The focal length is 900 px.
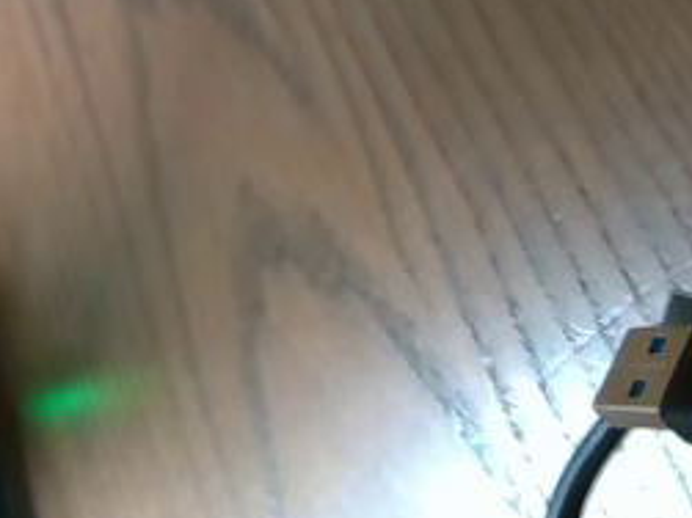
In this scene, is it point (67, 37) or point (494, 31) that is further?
point (67, 37)

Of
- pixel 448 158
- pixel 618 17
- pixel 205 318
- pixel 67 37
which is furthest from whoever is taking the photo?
pixel 67 37

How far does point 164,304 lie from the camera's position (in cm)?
24.3

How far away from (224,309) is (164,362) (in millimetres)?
32

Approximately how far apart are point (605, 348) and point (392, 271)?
4.9 cm

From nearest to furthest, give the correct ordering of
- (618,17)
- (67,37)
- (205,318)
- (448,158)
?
(618,17) → (448,158) → (205,318) → (67,37)

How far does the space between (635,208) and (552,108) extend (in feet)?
0.075

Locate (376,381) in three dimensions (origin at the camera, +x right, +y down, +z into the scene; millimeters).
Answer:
(6, 26, 190)

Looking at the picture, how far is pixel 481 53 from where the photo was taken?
0.165m

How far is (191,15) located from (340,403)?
0.105 metres

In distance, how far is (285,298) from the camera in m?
0.209

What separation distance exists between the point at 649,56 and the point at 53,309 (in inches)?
8.25

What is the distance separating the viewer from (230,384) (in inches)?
8.89

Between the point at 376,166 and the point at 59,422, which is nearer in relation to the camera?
the point at 376,166

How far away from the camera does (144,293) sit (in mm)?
250

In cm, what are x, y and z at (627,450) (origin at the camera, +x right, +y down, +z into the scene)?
(4.7, 3.2, 15.1)

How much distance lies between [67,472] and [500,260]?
184 mm

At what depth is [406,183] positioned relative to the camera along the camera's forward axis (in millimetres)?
180

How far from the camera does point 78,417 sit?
0.922 ft

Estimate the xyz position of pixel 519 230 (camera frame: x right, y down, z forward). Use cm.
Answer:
(3.1, -0.5, 16.2)

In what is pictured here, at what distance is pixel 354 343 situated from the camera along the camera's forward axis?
0.636 ft

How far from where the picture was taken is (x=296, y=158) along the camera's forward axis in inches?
7.96

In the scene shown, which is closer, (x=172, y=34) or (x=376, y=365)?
(x=376, y=365)
